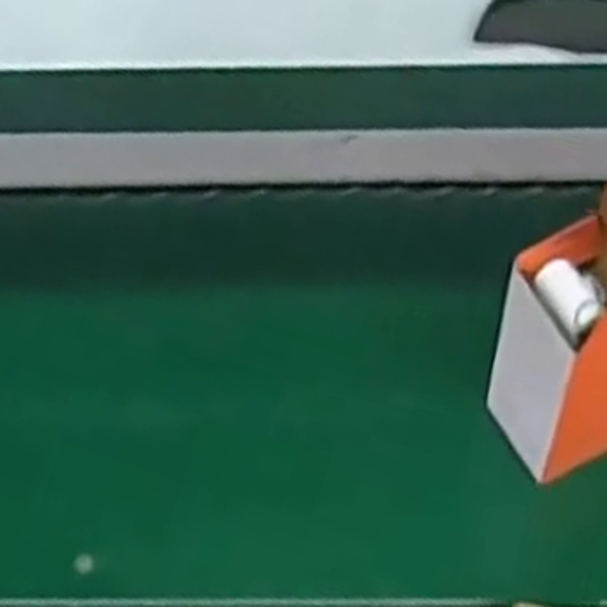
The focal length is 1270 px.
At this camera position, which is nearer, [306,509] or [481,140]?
[481,140]

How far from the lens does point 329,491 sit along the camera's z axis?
102.0 cm

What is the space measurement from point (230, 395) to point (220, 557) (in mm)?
144

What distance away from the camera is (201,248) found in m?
0.964

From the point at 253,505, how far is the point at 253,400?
0.087 m

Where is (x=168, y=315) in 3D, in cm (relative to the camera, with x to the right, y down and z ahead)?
(-10.6, 0.9, 100.1)

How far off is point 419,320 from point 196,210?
18.6 cm

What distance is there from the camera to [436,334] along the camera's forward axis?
952 millimetres

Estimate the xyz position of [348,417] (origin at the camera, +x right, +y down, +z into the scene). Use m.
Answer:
(0.035, 0.088, 0.996)

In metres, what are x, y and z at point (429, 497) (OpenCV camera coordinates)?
(0.098, 0.150, 1.007)

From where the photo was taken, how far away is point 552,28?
12.52 inches

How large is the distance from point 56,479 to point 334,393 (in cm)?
24.6

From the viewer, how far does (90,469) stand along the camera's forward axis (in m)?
1.063

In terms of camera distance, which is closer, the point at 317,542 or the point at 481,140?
the point at 481,140

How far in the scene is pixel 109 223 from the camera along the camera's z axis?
3.149 ft

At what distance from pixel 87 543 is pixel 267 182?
353mm

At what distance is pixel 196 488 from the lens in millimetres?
1051

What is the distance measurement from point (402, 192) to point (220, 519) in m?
0.316

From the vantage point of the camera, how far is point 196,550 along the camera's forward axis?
1067mm

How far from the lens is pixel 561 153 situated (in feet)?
2.945
